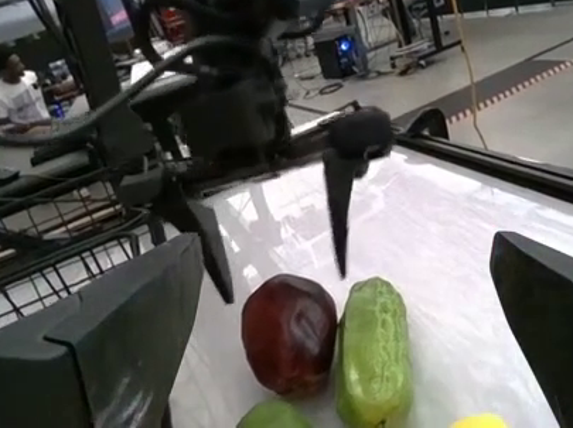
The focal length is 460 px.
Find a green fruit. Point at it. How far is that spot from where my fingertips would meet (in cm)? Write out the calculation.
Where the fingertips would meet: at (349, 255), depth ≈ 10.9 cm
Green fruit: at (374, 343), depth ≈ 27.0 cm
Forward = object depth - fingertip depth = 27.0 - 10.9 = 16.1 cm
Right of the fingertips ≈ 3.1 cm
Down from the fingertips ≈ 8.0 cm
Total distance = √(forward² + right² + down²) = √(16.1² + 3.1² + 8.0²) = 18.2 cm
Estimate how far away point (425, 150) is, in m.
0.633
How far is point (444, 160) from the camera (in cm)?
58.9
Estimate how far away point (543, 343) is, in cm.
8.7
